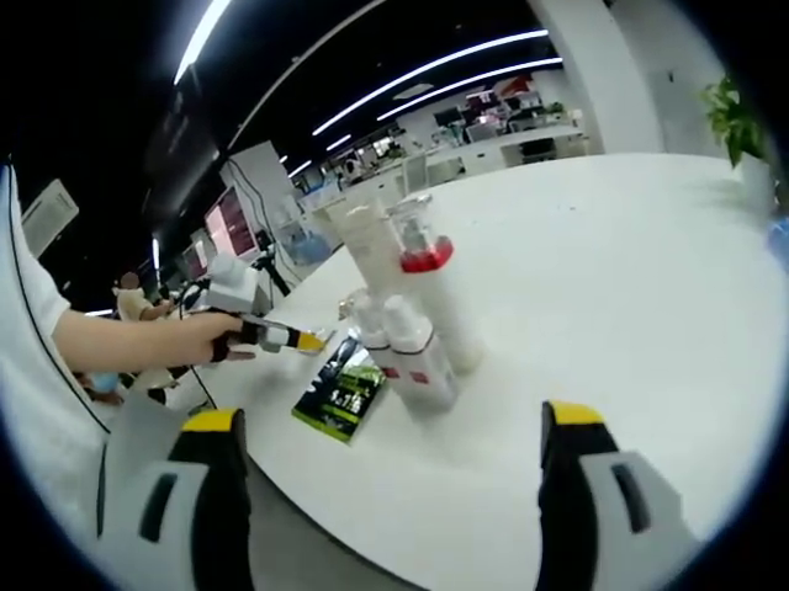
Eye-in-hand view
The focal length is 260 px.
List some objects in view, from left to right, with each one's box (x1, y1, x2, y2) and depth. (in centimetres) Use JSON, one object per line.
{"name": "computer monitor", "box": [184, 241, 208, 279], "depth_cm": 126.5}
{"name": "computer monitor", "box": [205, 187, 259, 257], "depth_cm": 72.5}
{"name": "black green packet", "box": [291, 335, 386, 442], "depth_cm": 27.8}
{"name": "clear bottle", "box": [350, 291, 403, 390], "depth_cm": 19.4}
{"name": "clear bottle", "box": [382, 294, 459, 410], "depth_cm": 19.2}
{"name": "clear bottle", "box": [390, 193, 484, 374], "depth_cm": 18.8}
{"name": "office chair", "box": [402, 154, 430, 196], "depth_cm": 189.0}
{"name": "computer monitor", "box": [434, 107, 464, 127], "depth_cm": 419.8}
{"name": "office chair", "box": [466, 123, 497, 143], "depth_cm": 321.0}
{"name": "office chair", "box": [519, 138, 557, 164], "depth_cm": 237.3}

